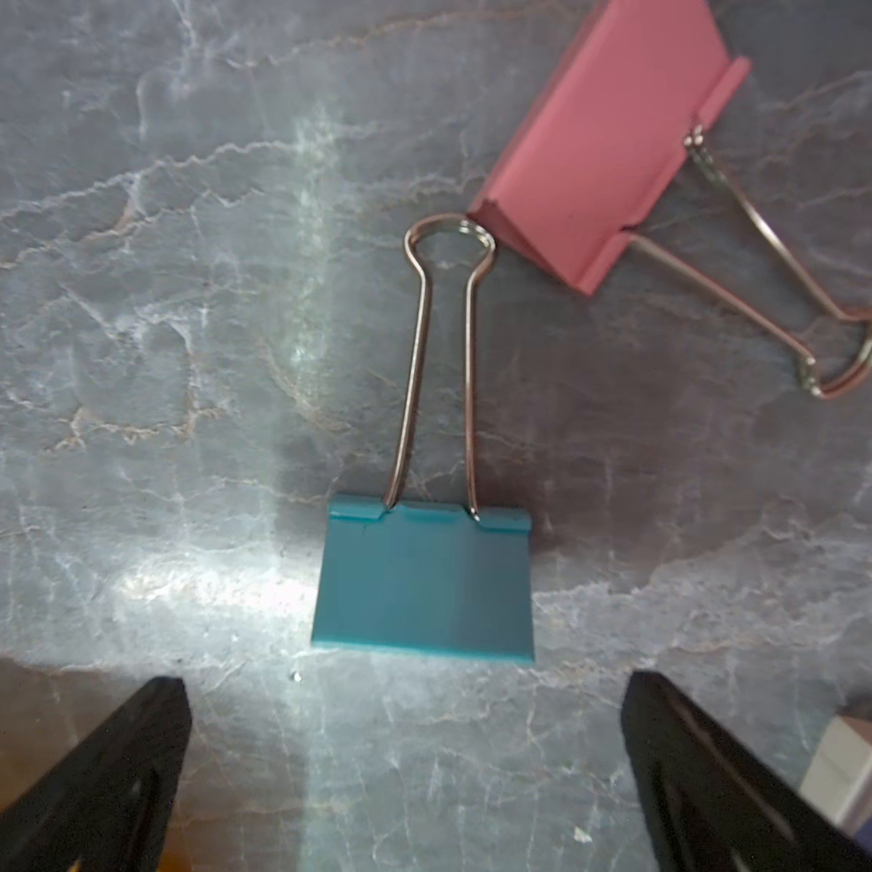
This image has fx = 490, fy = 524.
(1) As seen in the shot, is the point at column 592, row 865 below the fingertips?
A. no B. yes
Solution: B
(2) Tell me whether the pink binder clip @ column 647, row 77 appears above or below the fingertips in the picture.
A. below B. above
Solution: B
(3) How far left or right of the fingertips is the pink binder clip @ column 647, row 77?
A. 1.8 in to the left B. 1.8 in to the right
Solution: B
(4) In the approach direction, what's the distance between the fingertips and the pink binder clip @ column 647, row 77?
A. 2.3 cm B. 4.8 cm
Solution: B
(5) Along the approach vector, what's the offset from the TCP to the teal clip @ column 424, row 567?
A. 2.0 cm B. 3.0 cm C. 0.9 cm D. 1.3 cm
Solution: B
